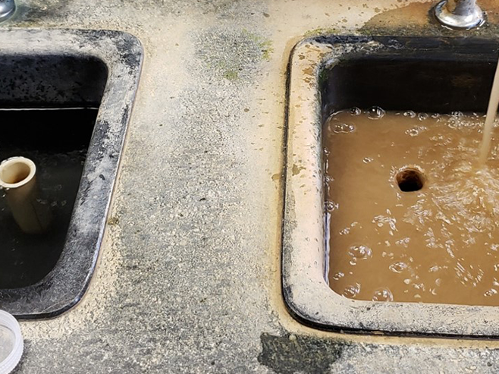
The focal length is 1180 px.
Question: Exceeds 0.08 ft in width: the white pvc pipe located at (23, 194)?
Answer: Yes.

